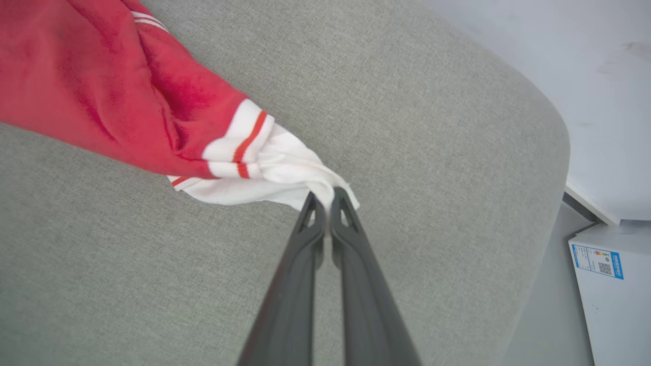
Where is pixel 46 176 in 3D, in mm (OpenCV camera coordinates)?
(-208, -3, 175)

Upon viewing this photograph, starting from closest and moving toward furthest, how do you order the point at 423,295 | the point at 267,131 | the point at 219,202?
the point at 267,131 < the point at 219,202 < the point at 423,295

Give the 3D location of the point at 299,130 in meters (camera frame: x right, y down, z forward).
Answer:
(-0.021, -0.043, 0.212)

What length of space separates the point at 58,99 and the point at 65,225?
0.095 metres

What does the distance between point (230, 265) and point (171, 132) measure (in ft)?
0.357

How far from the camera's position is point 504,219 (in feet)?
0.839

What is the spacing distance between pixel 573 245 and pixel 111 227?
1.017 meters

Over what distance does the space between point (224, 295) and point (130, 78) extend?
0.560 ft

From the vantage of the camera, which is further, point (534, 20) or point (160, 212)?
point (534, 20)

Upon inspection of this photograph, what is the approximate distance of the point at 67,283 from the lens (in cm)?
17.8

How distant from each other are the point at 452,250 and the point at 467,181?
7.0cm

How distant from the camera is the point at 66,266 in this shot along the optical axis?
0.582 feet

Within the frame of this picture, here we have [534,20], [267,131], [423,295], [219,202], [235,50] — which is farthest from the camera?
[534,20]

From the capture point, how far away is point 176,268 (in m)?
0.190

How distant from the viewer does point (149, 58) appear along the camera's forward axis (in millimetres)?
171

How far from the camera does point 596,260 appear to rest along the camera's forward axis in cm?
61.7

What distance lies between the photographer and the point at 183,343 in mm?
191

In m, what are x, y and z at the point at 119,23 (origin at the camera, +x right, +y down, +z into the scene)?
(-0.145, -0.111, 0.167)

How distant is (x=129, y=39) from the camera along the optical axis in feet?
0.544

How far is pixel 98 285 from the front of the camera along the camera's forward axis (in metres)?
0.181

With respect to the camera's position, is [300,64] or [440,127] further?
[440,127]

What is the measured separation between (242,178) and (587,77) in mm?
548

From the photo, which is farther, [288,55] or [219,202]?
[288,55]
